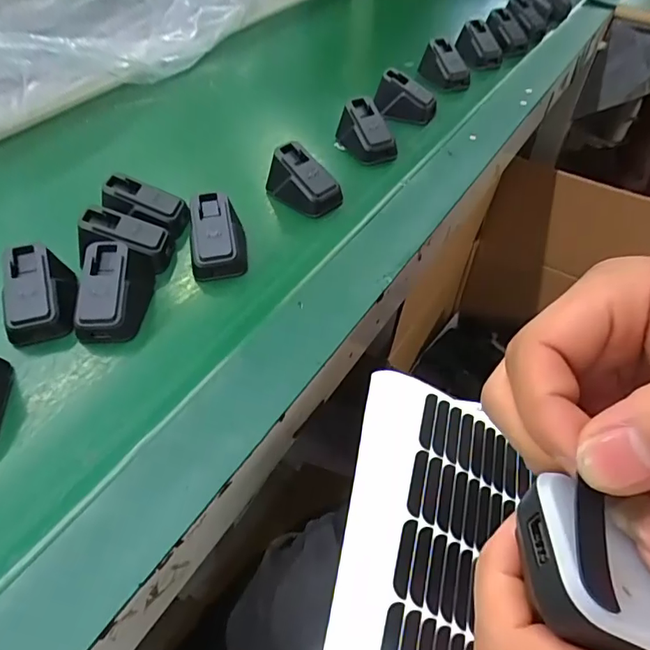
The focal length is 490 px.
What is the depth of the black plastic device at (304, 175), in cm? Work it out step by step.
Edge pixels: (275, 149), (336, 208)
Physical size ≈ 7.8 cm
Apparent size = √((336 − 275)² + (208 − 149)²) = 85 px
Depth = focal length × physical size ÷ apparent size = 490 × 7.8 ÷ 85 = 45.0 cm
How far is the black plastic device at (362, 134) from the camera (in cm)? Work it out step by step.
Edge pixels: (366, 97), (366, 164)
Physical size ≈ 6.9 cm
Apparent size = 164 − 97 = 67 px
Depth = focal length × physical size ÷ apparent size = 490 × 6.9 ÷ 67 = 50.5 cm
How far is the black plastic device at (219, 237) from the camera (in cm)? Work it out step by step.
Edge pixels: (213, 192), (220, 279)
Physical size ≈ 7.0 cm
Apparent size = √((220 − 213)² + (279 − 192)²) = 87 px
Depth = focal length × physical size ÷ apparent size = 490 × 7.0 ÷ 87 = 39.4 cm
